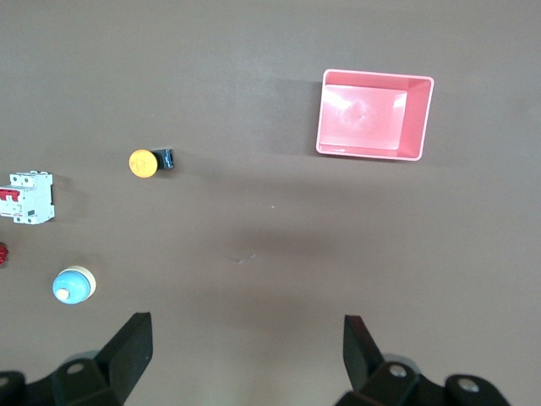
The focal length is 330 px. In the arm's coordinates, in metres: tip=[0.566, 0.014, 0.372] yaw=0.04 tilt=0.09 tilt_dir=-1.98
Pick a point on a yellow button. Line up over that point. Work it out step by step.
Yellow button: pixel (144, 162)
Where the gripper would land: (272, 195)
Offset right in the image ≈ -0.177 m
Offset up in the image ≈ 0.060 m
Image right, in the arm's axes = (cos(yaw), sin(yaw)) = (cos(0.04), sin(0.04)) = (0.999, 0.040)
Image up, in the arm's axes = (-sin(yaw), cos(yaw)) = (-0.040, 0.999)
Move = offset right × image right + offset up × image up = -0.177 × (0.999, 0.040) + 0.060 × (-0.040, 0.999) = (-0.179, 0.053) m
Goal = tip + move = (0.566, 0.014) + (-0.179, 0.053) = (0.387, 0.067) m
Distance to move = √((-0.179)² + 0.053²) = 0.187 m
Lined up to begin with (within 0.02 m)? 0.187 ≥ 0.02, so no
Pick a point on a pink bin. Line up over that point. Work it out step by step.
Pink bin: pixel (373, 113)
Where the gripper would land: (272, 195)
Offset right in the image ≈ 0.155 m
Offset up in the image ≈ 0.127 m
Image right, in the arm's axes = (cos(yaw), sin(yaw)) = (cos(0.04), sin(0.04)) = (0.999, 0.040)
Image up, in the arm's axes = (-sin(yaw), cos(yaw)) = (-0.040, 0.999)
Move = offset right × image right + offset up × image up = 0.155 × (0.999, 0.040) + 0.127 × (-0.040, 0.999) = (0.150, 0.133) m
Goal = tip + move = (0.566, 0.014) + (0.150, 0.133) = (0.716, 0.147) m
Distance to move = √(0.150² + 0.133²) = 0.200 m
Lined up to begin with (within 0.02 m)? 0.200 ≥ 0.02, so no
